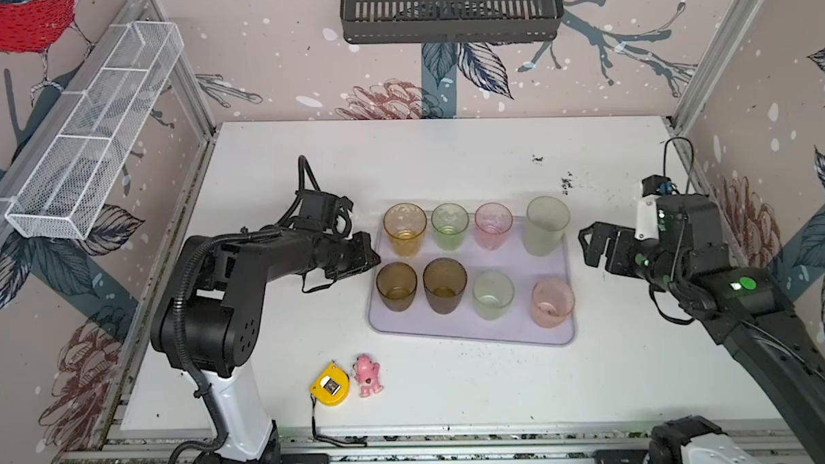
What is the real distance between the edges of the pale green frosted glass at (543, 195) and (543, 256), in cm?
13.8
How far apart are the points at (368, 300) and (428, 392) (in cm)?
19.5
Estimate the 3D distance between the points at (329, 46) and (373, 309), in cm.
57.7
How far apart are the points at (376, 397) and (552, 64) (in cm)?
80.1
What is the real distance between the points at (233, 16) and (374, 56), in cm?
30.9
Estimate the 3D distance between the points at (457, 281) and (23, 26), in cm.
77.2
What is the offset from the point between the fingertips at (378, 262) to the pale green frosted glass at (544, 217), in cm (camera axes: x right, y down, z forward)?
31.5, -9.3, -5.2
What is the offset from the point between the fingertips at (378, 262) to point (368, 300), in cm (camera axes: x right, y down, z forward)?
-1.4, 6.0, -5.8
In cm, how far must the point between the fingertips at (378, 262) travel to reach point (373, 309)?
10.0
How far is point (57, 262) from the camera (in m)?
0.777
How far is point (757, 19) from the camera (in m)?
1.006
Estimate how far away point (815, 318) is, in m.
0.841
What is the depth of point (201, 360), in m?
0.502
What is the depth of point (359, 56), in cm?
112.4
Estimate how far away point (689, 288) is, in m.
0.553
